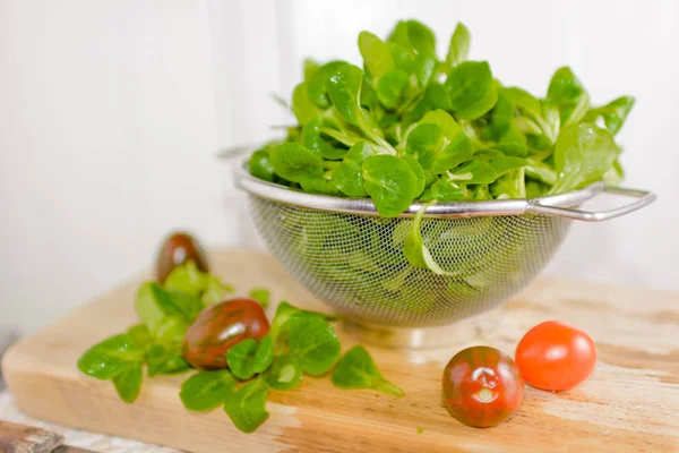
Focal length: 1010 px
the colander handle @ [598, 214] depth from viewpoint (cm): 49.6
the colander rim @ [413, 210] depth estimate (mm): 508
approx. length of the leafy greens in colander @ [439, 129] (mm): 192
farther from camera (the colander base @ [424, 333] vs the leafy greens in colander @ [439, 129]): colander base
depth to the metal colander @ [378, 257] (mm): 535
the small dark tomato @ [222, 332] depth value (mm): 554
